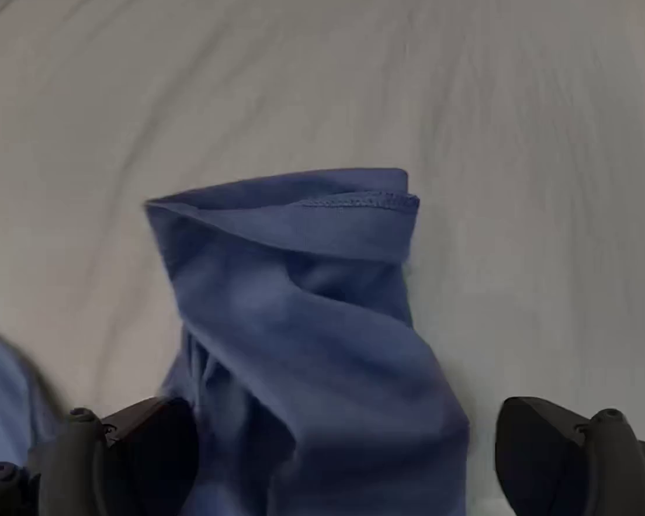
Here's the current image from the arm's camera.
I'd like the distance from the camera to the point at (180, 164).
14.0cm

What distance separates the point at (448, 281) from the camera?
11.4cm

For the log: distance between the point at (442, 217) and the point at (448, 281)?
2.6cm

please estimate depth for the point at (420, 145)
13.3cm

